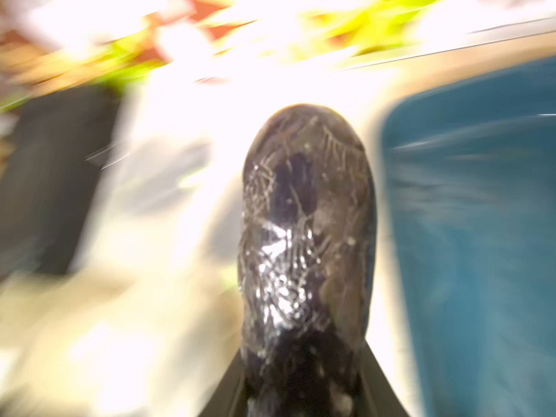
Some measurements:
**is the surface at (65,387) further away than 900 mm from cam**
no

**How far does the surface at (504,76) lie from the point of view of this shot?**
around 213 mm

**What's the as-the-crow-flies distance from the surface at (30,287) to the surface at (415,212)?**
around 710 mm

